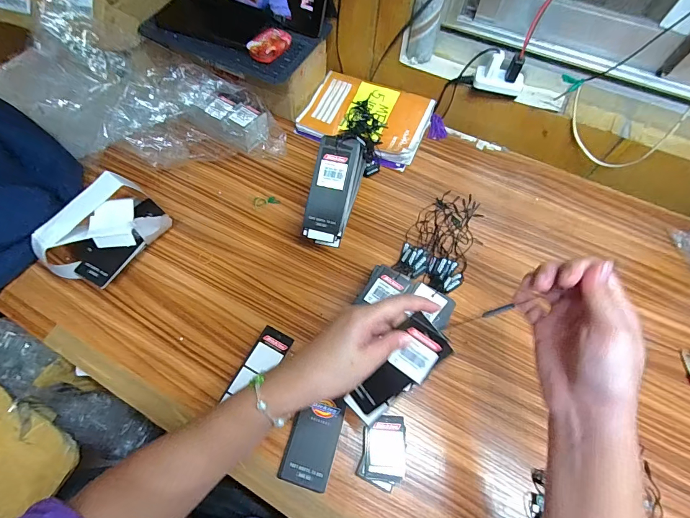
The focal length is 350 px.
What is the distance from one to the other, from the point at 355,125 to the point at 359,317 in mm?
412

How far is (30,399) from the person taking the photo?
0.401 metres

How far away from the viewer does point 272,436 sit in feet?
1.286

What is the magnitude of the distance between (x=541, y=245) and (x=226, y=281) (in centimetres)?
44.9

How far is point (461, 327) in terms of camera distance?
46.1cm

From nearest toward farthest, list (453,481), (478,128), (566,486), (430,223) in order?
(566,486) < (453,481) < (430,223) < (478,128)

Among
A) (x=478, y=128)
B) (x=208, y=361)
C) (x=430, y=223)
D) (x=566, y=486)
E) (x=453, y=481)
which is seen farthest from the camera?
(x=478, y=128)

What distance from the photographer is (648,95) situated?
53.0 cm

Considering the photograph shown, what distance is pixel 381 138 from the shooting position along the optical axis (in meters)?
0.591

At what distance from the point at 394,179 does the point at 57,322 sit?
513mm

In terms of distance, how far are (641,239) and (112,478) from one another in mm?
704

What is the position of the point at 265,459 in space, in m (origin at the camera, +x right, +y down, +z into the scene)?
(-0.087, 0.216, 0.380)

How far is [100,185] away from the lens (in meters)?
0.421

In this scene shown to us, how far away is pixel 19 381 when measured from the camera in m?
0.422

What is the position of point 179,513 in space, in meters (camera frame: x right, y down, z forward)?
(-0.140, 0.214, 0.293)

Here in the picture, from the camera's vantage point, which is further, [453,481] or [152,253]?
[152,253]

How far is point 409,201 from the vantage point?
556 millimetres

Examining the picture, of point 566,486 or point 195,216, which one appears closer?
point 566,486

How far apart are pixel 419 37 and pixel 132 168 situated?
0.502m

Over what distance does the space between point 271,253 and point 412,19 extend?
16.28 inches

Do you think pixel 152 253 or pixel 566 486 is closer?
pixel 566 486

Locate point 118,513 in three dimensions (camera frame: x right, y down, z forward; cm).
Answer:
(-17.6, 19.7, 26.9)

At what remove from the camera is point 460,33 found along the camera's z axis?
58.2 cm
